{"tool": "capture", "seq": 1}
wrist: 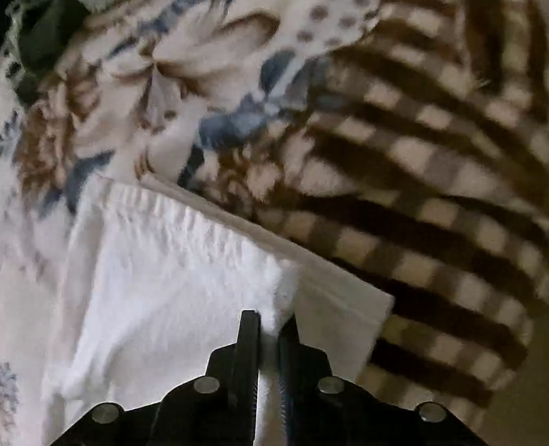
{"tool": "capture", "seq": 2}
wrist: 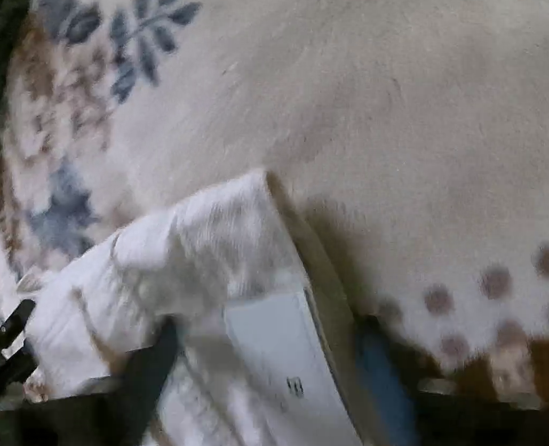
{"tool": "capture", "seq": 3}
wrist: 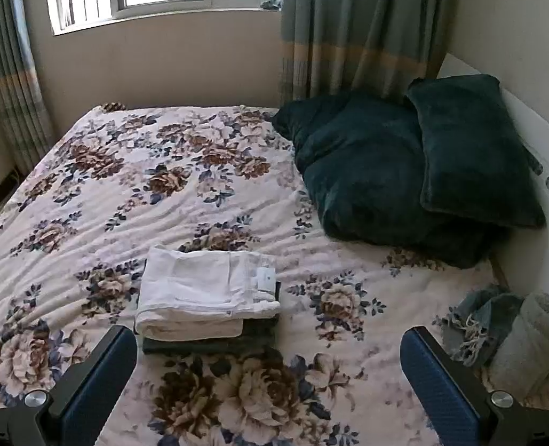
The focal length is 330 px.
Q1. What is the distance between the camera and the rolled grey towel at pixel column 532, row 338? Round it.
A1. ~53 centimeters.

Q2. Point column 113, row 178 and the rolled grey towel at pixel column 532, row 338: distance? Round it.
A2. ~135 centimeters.

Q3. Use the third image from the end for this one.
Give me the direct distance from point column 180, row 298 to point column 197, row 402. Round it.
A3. ~7 centimeters.

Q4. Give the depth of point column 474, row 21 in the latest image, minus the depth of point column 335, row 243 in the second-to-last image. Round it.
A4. 95 centimeters.

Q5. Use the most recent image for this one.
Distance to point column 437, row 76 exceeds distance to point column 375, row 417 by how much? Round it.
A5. ~91 centimeters.

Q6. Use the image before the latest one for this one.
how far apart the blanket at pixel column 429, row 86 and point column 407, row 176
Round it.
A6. ~3 centimeters.

